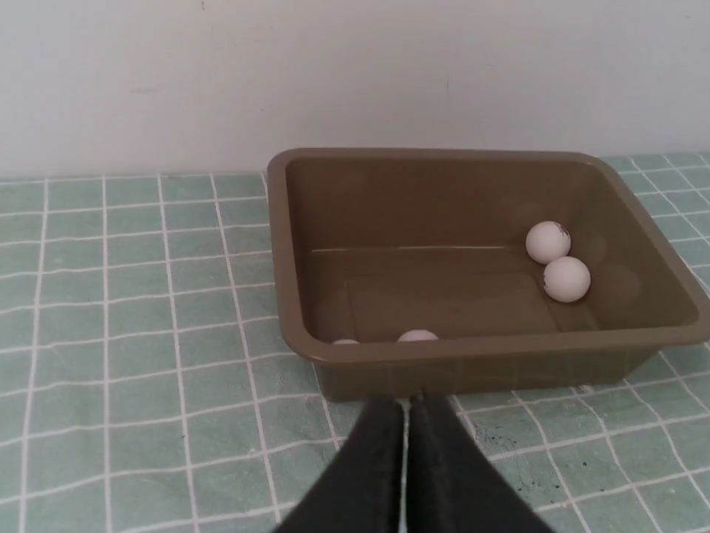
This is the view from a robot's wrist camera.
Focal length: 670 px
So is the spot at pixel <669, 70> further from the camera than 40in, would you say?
No

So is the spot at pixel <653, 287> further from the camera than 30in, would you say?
No

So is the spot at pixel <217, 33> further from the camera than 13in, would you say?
Yes

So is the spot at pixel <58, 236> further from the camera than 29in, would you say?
No

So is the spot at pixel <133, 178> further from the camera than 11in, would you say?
Yes

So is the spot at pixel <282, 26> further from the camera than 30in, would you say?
No

